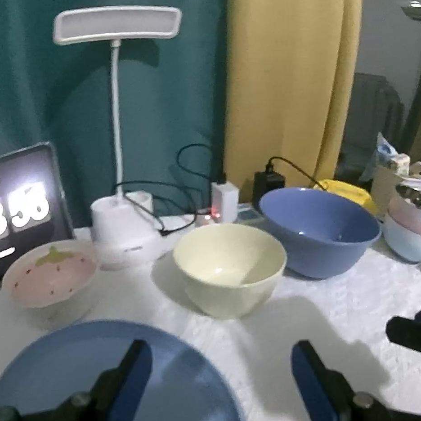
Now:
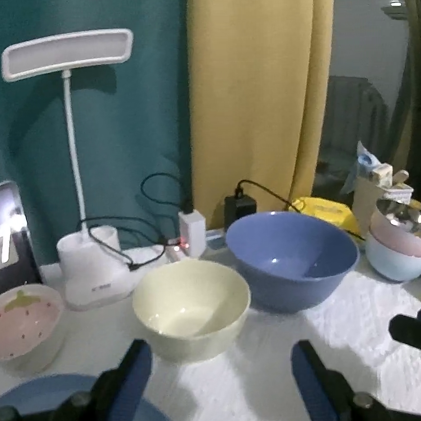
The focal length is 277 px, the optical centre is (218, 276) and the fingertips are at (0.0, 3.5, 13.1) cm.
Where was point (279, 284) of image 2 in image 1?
[312, 247]
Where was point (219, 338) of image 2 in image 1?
[256, 294]
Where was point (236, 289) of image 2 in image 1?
[271, 252]
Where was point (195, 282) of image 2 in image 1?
[230, 245]
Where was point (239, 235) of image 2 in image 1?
[272, 203]
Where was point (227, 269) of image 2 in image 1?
[262, 232]
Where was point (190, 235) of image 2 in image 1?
[222, 204]
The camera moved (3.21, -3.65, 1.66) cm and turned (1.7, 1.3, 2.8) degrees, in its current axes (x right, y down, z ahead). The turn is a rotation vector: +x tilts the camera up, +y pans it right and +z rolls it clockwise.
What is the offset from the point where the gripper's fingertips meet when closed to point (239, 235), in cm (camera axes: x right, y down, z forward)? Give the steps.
Match in image 1: (272, 203)
Lens distortion: too large to triangulate
Depth by eye ≈ 36.0 cm
Right of the camera ≈ 2.8 cm
Down from the camera ≈ -5.5 cm
Offset = (right, down, depth) − fingertips = (2.8, -5.5, 36.0) − (0.0, 3.5, 13.1) = (2.8, -9.0, 22.9) cm
Would closing now pinch that exact spot? no
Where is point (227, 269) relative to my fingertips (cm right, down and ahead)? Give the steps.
Match in image 1: (262, 232)
Lens distortion: small
Corrected for the turn = (262, 232) rotated by (-1.7, -1.3, -2.8) degrees = (253, 239)
Disparity in y = 239 − 269 = -30 px
Pixels from centre = 239 − 276 = -37 px
Depth = (focal length × move down − pixels from centre × move ahead) / disparity = (277 × (-3.65) − (-37) × 1.66) / (-30) = (-1011.05 − (-61.42)) / (-30) = -949.63 / (-30) = 31.7 cm
Right of the camera = (x − centre x) × depth / focal length = (227 − 218) × 31.7 / 277 = 1.0 cm
Down from the camera = (y − centre y) × depth / focal length = (269 − 276) × 31.7 / 277 = -0.8 cm
Offset = (right, down, depth) − fingertips = (1.0, -0.8, 31.7) − (0.0, 3.5, 13.1) = (1.0, -4.3, 18.6) cm
Would closing now pinch that exact spot? no
